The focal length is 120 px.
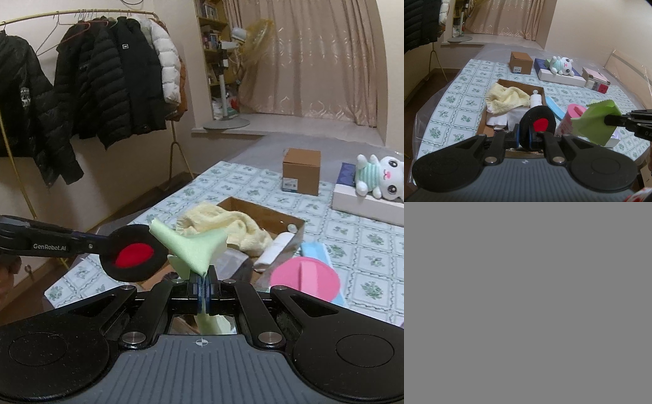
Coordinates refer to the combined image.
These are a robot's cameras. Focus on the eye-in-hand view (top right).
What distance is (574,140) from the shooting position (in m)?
0.084

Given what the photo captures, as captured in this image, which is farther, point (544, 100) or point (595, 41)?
point (595, 41)

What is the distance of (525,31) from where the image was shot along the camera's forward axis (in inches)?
75.67

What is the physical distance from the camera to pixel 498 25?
1801mm

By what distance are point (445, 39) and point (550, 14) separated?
154.5 centimetres

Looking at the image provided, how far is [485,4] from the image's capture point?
59.39 inches

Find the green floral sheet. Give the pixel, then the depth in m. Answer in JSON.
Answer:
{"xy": [455, 109], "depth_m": 0.397}

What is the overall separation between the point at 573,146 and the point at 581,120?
0.449 ft

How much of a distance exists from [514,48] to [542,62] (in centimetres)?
50.8

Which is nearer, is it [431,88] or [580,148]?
[580,148]

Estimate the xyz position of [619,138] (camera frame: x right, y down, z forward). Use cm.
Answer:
(40.6, 17.3, 35.0)

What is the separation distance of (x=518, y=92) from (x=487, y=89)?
0.572 ft

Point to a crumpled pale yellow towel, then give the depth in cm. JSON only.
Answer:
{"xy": [504, 97], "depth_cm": 40.7}

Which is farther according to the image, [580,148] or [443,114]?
[443,114]

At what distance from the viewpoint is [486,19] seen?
170.1cm

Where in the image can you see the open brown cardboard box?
[521,86]

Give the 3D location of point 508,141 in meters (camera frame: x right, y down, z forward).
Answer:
(-0.014, 0.038, 0.096)

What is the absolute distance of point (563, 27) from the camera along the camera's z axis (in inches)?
50.97

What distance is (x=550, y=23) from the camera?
127.7 cm

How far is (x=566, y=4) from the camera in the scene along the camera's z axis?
3.534 ft
